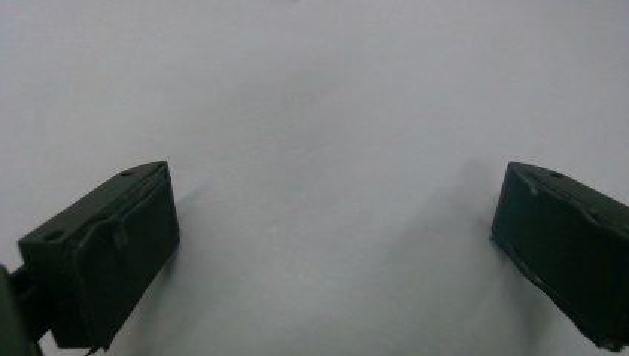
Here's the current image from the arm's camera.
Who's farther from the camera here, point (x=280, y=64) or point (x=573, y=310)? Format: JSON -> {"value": "point (x=280, y=64)"}
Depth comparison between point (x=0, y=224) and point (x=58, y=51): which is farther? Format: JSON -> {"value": "point (x=58, y=51)"}
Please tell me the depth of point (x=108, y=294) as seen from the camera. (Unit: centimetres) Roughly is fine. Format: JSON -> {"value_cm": 6}
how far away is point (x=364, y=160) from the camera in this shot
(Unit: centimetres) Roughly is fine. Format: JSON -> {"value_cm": 11}
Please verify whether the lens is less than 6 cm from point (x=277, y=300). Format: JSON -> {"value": false}
